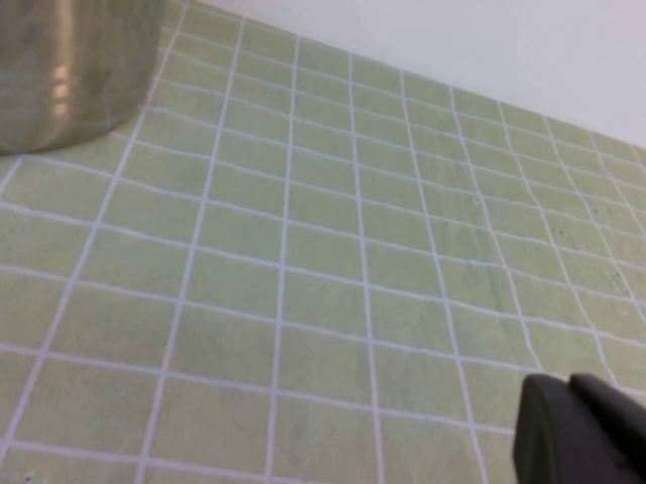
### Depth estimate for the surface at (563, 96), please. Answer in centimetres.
approximately 61.4 centimeters

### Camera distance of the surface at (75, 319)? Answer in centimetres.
approximately 28.0 centimeters

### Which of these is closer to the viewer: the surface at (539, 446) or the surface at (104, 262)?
the surface at (539, 446)

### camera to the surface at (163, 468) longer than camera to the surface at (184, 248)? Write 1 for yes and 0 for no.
0

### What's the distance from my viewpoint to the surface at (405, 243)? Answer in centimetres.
approximately 40.4 centimeters

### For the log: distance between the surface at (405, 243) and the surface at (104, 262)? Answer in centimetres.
approximately 19.0 centimeters

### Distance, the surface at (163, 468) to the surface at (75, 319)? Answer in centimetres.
approximately 8.2 centimeters

